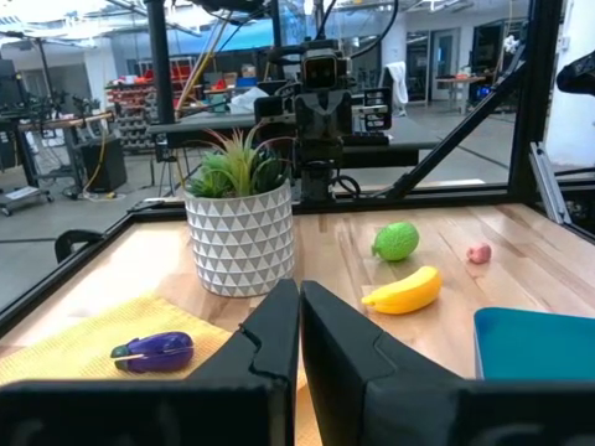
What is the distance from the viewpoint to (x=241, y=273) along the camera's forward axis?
40.9 cm

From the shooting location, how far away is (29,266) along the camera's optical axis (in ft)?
7.165

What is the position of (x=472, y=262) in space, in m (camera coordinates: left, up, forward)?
(-0.183, -0.041, 0.439)

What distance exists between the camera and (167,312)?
0.373 m

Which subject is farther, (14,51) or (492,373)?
(14,51)

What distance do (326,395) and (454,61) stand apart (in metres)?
4.615

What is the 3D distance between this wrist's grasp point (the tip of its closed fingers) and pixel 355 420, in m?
0.049

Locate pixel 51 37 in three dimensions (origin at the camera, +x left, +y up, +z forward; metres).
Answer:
(2.517, 1.900, 3.879)

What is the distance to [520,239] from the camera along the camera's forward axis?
0.480 m

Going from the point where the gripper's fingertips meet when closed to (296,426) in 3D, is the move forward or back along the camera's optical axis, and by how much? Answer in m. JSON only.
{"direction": "forward", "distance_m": 0.141}

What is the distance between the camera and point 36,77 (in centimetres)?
397.5

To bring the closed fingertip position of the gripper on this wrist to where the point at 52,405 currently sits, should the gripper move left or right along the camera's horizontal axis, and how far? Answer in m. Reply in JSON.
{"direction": "left", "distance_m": 0.021}

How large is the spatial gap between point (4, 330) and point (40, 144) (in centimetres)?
408.6

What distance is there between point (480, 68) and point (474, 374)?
4480 millimetres

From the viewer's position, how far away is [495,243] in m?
0.475

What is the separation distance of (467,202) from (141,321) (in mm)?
465

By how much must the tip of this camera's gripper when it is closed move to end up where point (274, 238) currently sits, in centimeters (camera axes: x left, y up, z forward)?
(2.4, 0.4, 29.9)

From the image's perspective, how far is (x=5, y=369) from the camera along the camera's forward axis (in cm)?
30.4

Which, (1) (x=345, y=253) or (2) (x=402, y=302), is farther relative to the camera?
(1) (x=345, y=253)

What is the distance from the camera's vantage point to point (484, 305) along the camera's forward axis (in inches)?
14.59

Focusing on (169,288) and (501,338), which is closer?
(501,338)

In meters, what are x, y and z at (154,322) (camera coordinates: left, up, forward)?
(0.133, -0.092, 0.360)

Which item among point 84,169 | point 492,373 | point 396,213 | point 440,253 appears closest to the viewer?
point 492,373

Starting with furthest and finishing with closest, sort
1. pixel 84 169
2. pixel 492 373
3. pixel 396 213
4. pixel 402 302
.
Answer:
pixel 84 169 > pixel 396 213 > pixel 402 302 > pixel 492 373

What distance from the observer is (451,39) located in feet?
13.357

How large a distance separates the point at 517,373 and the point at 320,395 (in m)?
0.269

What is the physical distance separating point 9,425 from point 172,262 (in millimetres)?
461
